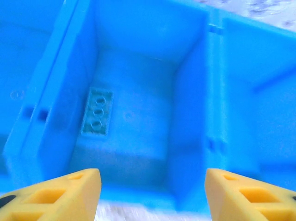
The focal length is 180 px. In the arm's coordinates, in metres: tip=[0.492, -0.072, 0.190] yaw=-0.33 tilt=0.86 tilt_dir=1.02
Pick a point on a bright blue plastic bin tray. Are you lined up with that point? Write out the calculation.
Bright blue plastic bin tray: pixel (213, 92)
Going straight down, the gripper lands at: (122, 182)
Gap right in the picture ≈ 0.074 m
Gap up in the picture ≈ 0.083 m
Picture right, in the arm's axes = (cos(yaw), sin(yaw)) = (cos(-0.33), sin(-0.33)) = (0.946, -0.324)
Picture up, in the arm's axes = (-sin(yaw), cos(yaw)) = (0.324, 0.946)
Move = gap right · picture right + gap up · picture up = 0.074 · (0.946, -0.324) + 0.083 · (0.324, 0.946) = (0.097, 0.055) m
New position = tip + move = (0.492, -0.072) + (0.097, 0.055) = (0.589, -0.017) m
Distance to move = √(0.097² + 0.055²) = 0.112 m
Lined up (within 0.02 m)? 0.112 ≥ 0.02, so no
